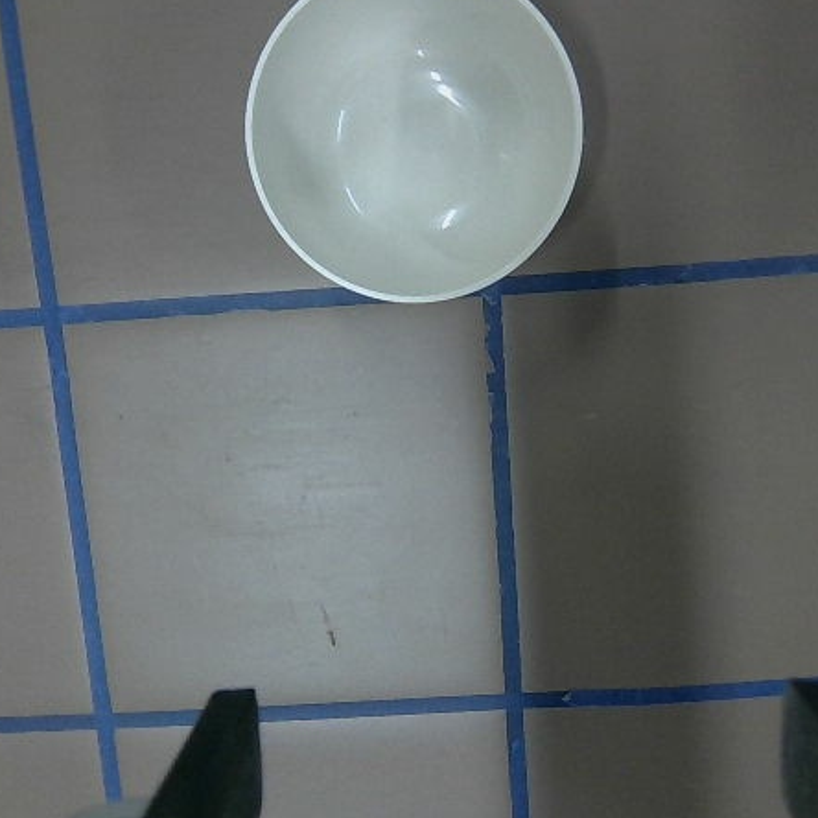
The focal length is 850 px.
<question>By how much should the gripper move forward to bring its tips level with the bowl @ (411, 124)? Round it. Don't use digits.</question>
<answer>Thirty centimetres</answer>
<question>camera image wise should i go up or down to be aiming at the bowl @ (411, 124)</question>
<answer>Up</answer>
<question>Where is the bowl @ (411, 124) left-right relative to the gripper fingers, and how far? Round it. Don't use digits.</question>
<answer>Left by three centimetres</answer>
